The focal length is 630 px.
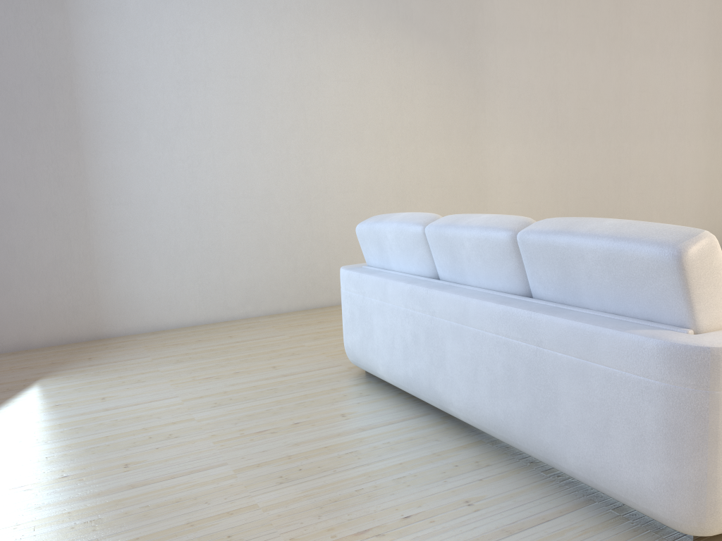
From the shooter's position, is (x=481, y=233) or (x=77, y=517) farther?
(x=481, y=233)

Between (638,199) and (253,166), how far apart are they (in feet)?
14.3

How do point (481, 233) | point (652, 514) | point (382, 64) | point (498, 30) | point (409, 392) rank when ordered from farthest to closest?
point (498, 30), point (382, 64), point (409, 392), point (481, 233), point (652, 514)

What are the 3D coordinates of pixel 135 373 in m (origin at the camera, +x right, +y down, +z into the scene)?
(-1.28, 0.58, 3.54)

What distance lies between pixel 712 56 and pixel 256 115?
5.53m

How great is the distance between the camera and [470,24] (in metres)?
5.61

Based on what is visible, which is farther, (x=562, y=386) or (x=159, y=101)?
(x=159, y=101)

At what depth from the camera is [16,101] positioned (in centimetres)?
406

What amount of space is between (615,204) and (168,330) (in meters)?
4.76

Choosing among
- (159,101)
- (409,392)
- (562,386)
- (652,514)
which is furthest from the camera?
(159,101)

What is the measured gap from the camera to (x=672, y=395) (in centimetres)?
158

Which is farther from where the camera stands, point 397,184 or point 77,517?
point 397,184

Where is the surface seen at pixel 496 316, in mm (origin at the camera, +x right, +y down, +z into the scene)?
(467, 160, 2163)

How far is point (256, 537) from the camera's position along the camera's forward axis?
71.2 inches

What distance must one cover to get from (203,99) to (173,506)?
333 cm

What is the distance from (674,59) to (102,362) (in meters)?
6.55

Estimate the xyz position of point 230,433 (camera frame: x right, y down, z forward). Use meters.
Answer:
(-0.54, 0.68, 2.60)

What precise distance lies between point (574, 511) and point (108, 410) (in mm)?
2129

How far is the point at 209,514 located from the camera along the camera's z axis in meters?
1.95

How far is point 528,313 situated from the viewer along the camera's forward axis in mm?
2018

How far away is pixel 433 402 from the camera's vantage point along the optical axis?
2.62 meters

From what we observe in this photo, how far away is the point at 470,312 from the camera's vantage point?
2.29 m

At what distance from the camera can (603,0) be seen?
20.7ft
